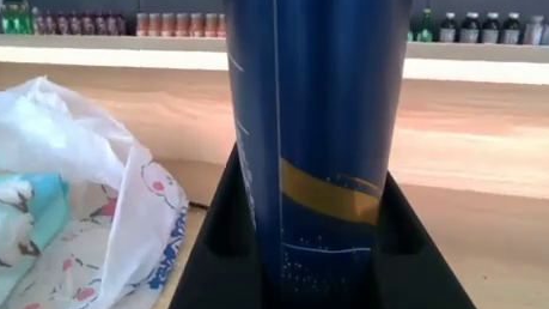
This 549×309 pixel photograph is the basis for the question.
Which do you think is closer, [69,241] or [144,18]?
[69,241]

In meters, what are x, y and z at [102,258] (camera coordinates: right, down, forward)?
(-0.161, 0.097, 0.367)

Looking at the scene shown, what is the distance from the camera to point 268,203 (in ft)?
0.232

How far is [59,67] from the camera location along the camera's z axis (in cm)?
56.9

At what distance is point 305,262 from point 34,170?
41.3cm

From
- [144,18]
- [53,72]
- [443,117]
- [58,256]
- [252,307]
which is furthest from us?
[144,18]

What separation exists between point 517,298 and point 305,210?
36.0 cm

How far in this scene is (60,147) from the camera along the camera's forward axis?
16.18 inches

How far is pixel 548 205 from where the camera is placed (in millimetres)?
475

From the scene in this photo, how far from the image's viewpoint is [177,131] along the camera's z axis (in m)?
0.572

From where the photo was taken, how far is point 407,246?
0.085m

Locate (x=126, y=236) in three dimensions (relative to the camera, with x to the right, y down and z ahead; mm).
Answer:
(-128, 72, 341)

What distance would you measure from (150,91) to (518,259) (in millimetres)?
488

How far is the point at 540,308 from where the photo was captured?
0.331 meters

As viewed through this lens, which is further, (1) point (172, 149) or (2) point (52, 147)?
(1) point (172, 149)

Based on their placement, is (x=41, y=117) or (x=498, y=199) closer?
(x=41, y=117)

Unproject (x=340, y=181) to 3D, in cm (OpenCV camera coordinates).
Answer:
(1.1, 0.5, 6.6)

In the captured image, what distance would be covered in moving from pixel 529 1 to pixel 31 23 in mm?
2397

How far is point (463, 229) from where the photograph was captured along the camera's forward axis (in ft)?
1.419

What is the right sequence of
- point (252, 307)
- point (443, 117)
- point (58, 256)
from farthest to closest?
point (443, 117), point (58, 256), point (252, 307)

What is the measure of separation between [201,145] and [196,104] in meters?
0.061

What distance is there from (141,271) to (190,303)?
0.959ft

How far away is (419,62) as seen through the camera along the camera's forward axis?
1.195ft
